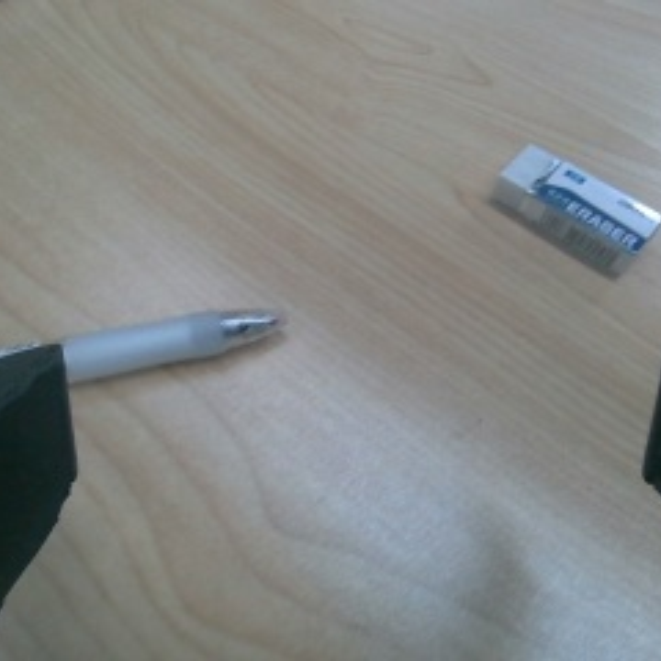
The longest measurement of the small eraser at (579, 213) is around 43 millimetres.
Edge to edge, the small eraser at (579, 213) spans 21 millimetres.
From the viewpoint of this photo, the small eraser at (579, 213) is 163 millimetres away.
